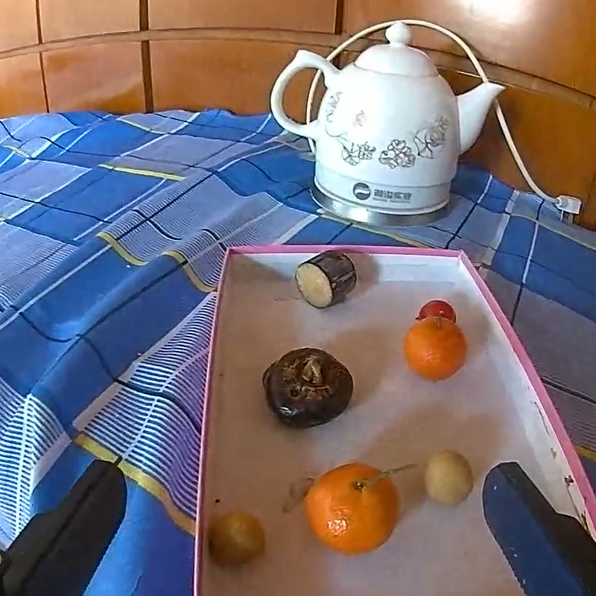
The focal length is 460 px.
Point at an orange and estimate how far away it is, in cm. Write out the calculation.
Location: (350, 511)
Edge pixels: (312, 529), (396, 487)
Span in the image = √((396 - 312)² + (529 - 487)²) = 94 px
Physical span ≈ 4.0 cm
Depth = focal length × physical span / span in the image = 460 × 4.0 / 94 = 19.6 cm
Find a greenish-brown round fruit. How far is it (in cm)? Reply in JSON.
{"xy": [234, 535], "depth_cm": 17.9}
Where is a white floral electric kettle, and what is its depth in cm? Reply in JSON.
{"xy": [391, 131], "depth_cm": 38.0}
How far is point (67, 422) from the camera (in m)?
0.23
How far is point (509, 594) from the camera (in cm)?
17.6
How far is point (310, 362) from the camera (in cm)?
24.5
